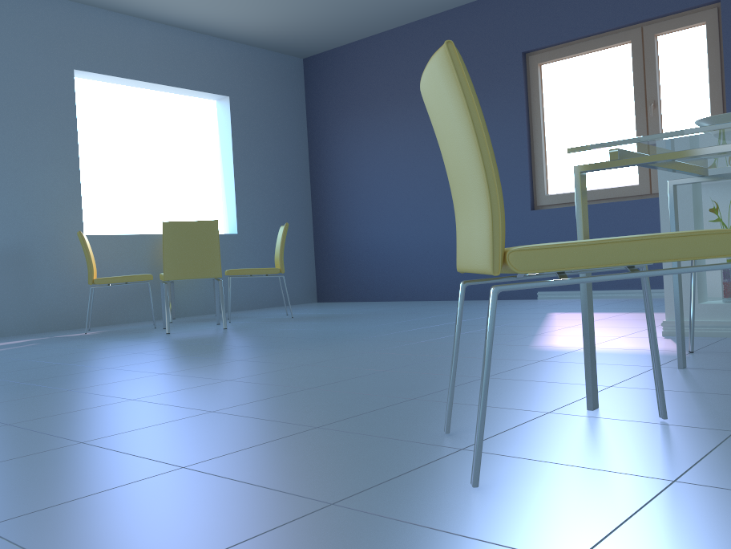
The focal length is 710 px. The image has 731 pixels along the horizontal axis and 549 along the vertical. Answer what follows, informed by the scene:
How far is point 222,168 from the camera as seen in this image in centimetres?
667

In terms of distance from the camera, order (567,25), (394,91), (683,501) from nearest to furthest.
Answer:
(683,501) < (567,25) < (394,91)

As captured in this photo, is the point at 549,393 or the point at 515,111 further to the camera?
the point at 515,111

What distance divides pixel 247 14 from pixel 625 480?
5.60m

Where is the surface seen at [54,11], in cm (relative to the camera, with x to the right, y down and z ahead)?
(-233, -197, 535)

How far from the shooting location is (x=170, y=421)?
1.76 m

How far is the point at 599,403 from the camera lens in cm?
167

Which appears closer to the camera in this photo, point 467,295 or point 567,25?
point 567,25

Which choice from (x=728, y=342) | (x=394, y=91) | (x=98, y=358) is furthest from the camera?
(x=394, y=91)

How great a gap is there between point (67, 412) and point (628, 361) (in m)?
1.69

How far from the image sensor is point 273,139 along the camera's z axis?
6.95 meters

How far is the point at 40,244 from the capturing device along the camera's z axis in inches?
205

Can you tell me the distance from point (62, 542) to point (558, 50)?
5.32 m

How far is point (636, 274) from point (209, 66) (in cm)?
591

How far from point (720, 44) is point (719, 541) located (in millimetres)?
4728

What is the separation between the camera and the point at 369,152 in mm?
6750

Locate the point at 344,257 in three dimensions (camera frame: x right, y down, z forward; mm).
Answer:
(-210, -171, 7034)

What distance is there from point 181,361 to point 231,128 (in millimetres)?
3996

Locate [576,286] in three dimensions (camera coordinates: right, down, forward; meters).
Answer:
(1.62, 0.10, 5.44)

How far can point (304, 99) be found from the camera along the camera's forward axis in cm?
728

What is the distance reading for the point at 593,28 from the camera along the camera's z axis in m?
5.25

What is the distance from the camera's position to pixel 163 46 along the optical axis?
6047 millimetres

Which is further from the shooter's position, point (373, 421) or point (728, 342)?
point (728, 342)
